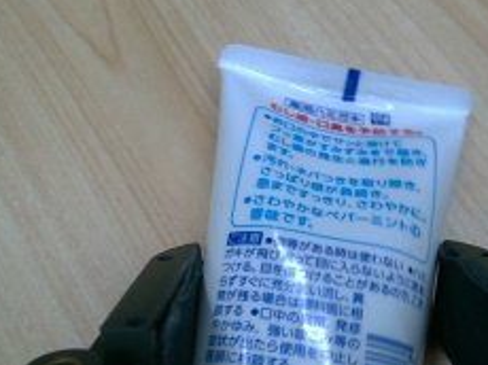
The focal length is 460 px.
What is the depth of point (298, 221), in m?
0.084
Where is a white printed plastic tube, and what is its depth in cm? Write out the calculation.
Position in the image: (342, 136)
Edge pixels: (207, 272), (429, 297)
Size in pixels = sqrt((429 - 207)**2 + (297 - 272)**2) = 223 px
Actual size ~ 4.1 cm
Distance from the camera = focal length * actual size / size in pixels = 460 * 4.1 / 223 = 8.5 cm
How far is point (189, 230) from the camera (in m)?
0.113
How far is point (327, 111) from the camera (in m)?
0.092
